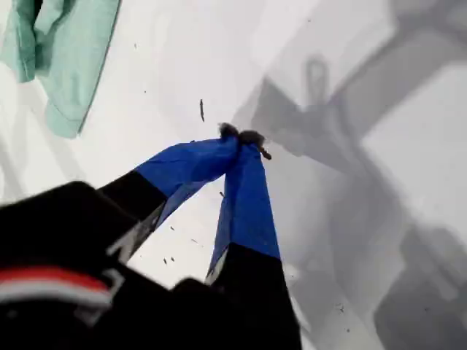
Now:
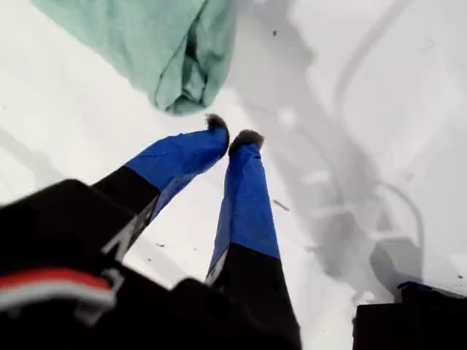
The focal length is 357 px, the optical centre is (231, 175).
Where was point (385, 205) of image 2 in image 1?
[413, 215]
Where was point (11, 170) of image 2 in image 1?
out of view
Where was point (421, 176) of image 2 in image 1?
out of view
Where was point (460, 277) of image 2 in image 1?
out of view
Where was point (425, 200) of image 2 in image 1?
out of view
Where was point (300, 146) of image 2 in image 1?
[271, 72]
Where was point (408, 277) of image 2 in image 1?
out of view
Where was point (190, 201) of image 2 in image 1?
[127, 154]
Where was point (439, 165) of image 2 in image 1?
out of view
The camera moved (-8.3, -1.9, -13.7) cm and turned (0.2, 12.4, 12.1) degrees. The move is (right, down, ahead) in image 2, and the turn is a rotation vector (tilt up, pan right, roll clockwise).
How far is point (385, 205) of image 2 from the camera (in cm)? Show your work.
Same point in image 1: (413, 215)
Lens distortion: small
Corrected for the turn = (413, 215) rotated by (-0.2, -12.4, -12.1) degrees = (329, 185)
Shift in x = 329 − 385 = -56 px
Pixels from centre = 329 − 231 = 98 px
Depth = (focal length × move right − pixels from centre × move ahead) / shift = (357 × (-8.3) − 98 × (-13.7)) / (-56) = (-2963.1 − (-1342.6)) / (-56) = -1620.5 / (-56) = 28.9 cm
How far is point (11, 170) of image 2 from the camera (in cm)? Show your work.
Same point in image 1: out of view, so can't triangulate
Depth ≈ 49.0 cm
